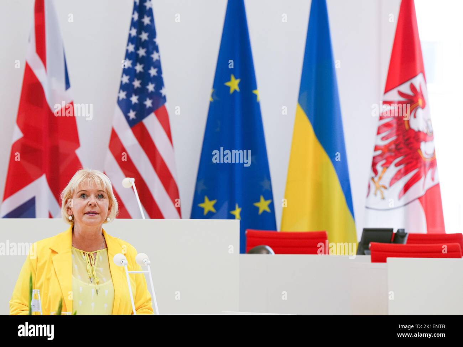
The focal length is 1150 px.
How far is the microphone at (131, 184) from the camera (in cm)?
612.1
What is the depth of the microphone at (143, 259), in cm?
416.8
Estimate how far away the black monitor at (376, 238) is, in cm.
1021.9
